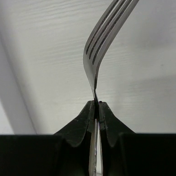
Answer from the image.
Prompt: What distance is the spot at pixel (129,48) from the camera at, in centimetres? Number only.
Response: 18.7

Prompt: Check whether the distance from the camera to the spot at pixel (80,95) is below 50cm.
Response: yep

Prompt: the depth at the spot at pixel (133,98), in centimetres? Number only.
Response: 20.8

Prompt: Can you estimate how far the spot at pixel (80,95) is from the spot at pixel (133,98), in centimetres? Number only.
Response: 6.7

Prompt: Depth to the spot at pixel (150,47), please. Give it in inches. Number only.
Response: 7.0

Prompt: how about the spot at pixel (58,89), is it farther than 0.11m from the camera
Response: yep

